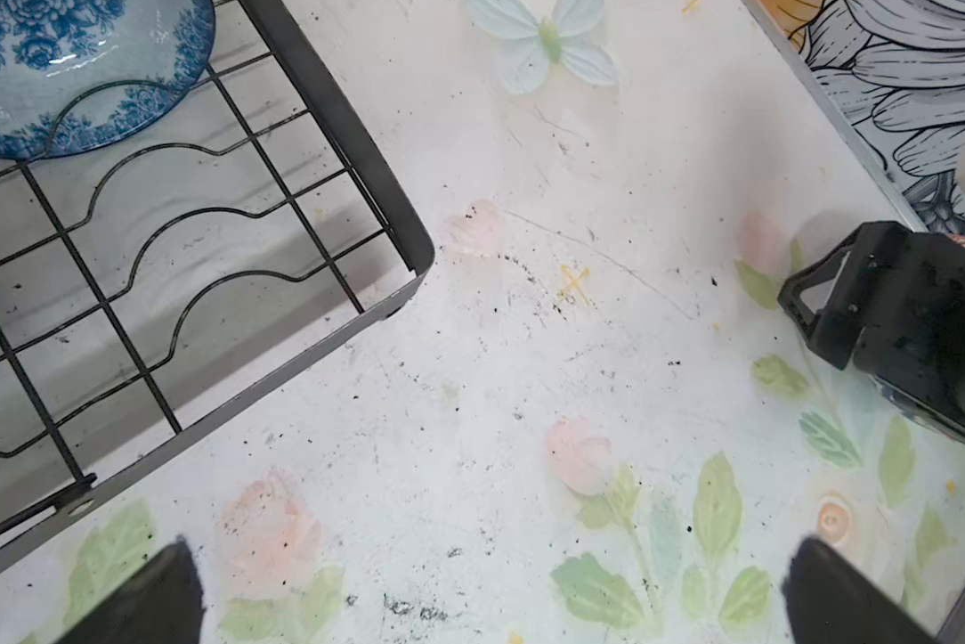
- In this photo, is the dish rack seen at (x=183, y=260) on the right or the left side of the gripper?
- Left
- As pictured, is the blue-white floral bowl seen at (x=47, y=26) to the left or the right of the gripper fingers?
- Left
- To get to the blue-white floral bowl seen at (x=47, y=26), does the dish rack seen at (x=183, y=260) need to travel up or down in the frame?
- Up
